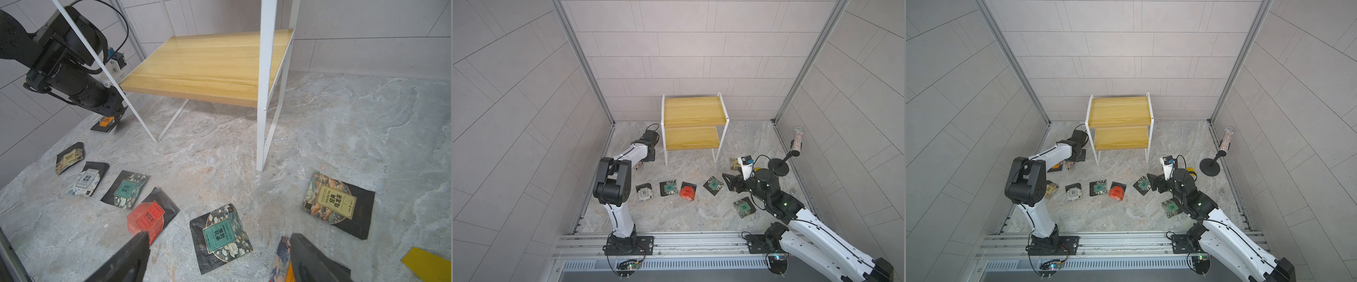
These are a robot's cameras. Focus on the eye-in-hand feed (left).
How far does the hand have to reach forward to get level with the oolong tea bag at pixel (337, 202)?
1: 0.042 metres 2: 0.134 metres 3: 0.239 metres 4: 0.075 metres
2
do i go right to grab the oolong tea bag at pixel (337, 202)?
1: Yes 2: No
1
